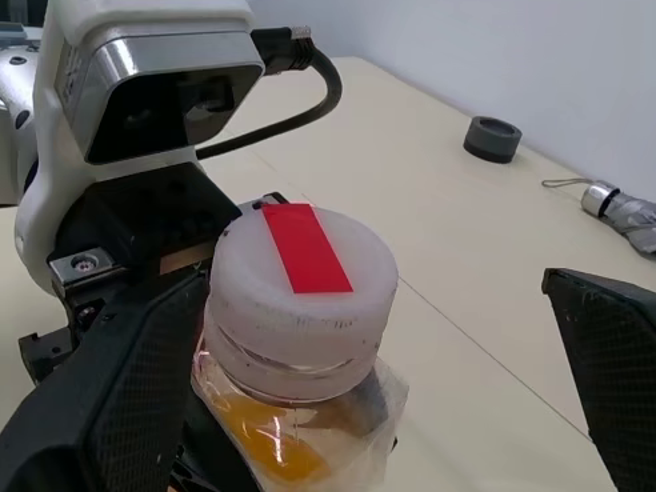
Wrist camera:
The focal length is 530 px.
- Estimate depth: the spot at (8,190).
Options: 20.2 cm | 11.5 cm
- 20.2 cm
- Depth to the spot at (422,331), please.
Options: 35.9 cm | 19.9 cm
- 35.9 cm
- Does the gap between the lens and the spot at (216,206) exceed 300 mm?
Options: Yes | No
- No
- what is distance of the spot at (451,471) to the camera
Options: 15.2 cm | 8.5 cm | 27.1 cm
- 27.1 cm
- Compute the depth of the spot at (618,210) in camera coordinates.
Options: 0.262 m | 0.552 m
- 0.552 m
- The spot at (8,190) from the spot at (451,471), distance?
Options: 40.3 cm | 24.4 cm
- 24.4 cm
